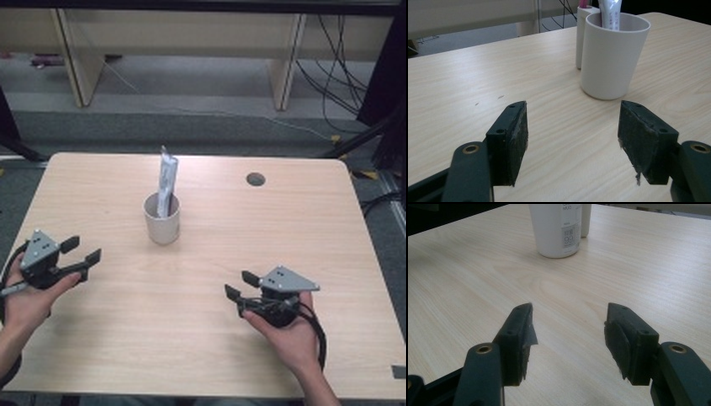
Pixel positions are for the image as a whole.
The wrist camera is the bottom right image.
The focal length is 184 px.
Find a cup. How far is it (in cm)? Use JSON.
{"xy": [556, 229], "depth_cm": 24.2}
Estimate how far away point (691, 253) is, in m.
0.262
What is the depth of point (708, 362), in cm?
14.0
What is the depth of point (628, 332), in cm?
7.8
